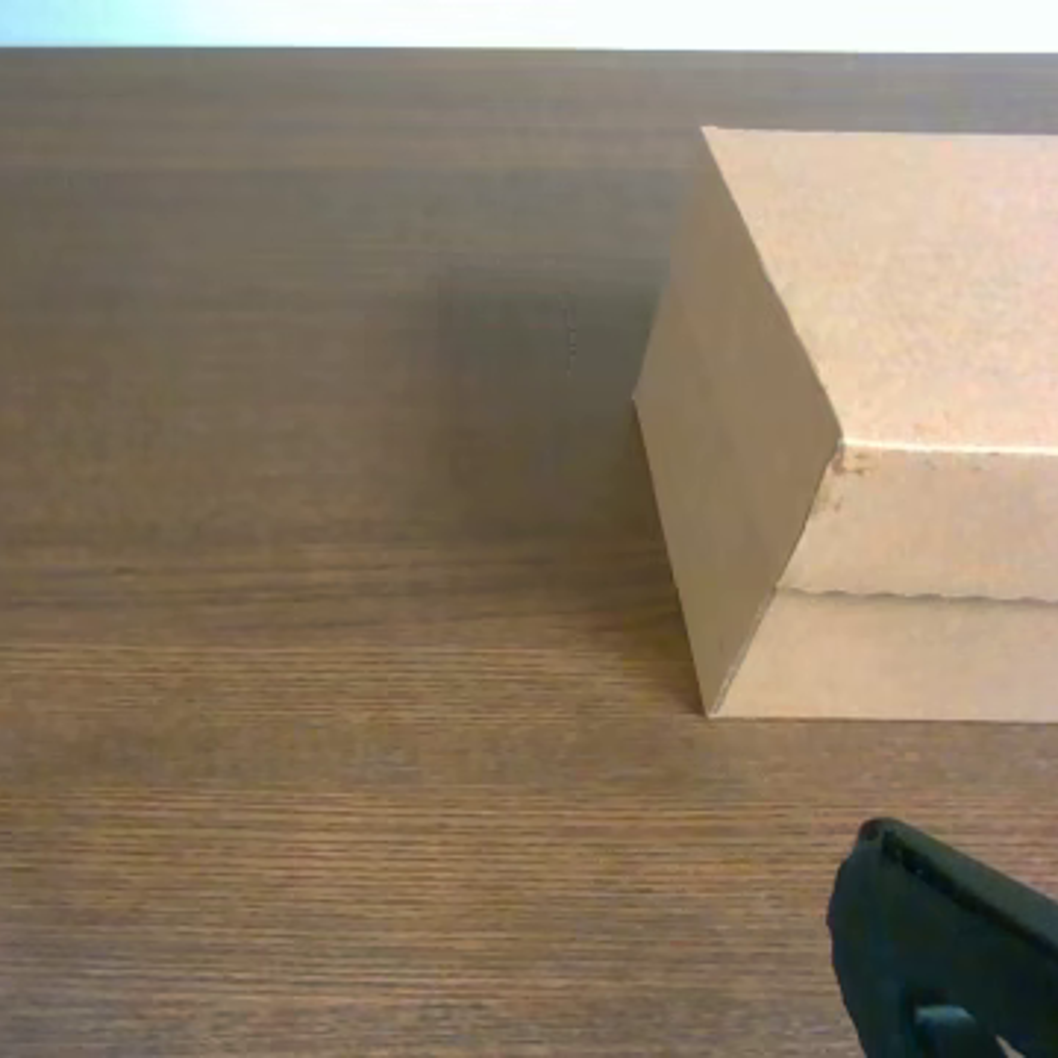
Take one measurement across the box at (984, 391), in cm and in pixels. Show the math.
Physical size ~ 15.9 cm
Edges: (978, 717), (989, 135)
Size in the image = sqrt((989 - 978)**2 + (717 - 135)**2) = 582 px
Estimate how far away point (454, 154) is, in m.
0.473
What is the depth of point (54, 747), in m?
0.251
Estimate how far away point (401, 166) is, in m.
0.464
